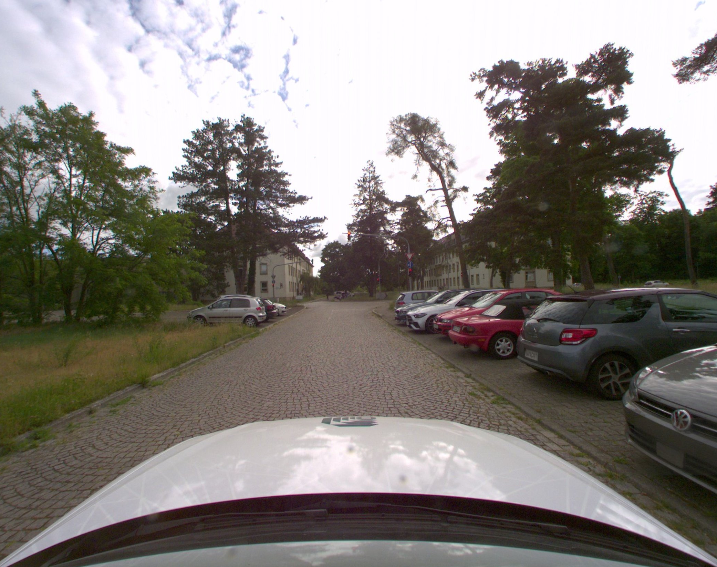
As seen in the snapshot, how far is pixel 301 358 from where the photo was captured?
7.62 m

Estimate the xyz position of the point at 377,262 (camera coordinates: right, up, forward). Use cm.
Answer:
(322, 358, 5788)

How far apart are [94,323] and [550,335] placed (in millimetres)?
15989

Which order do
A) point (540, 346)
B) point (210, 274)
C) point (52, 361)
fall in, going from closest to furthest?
point (540, 346) → point (52, 361) → point (210, 274)

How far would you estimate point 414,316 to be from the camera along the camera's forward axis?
12165 mm

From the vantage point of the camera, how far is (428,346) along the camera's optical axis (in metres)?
9.20

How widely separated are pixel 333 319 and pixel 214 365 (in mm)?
11567

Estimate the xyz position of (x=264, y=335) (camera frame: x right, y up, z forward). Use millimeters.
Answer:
(-3727, -2032, 13040)

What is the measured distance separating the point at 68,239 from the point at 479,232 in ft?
61.7

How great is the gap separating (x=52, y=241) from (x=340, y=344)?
40.8ft

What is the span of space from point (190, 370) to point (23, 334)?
9436 mm

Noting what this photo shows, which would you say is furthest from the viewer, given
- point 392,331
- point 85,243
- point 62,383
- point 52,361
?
point 85,243

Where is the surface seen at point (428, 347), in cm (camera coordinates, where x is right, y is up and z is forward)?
(189, -172, 913)

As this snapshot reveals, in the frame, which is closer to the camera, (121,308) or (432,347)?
(432,347)

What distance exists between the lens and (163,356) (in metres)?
7.82

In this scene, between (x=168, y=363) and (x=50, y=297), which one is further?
(x=50, y=297)

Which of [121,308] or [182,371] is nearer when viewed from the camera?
[182,371]

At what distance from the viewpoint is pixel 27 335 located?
37.0 feet

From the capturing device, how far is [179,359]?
25.6 feet

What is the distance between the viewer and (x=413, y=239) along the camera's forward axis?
5106cm

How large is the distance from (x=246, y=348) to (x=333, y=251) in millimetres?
65524

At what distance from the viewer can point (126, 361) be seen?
778 cm

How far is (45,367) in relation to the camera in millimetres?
7447
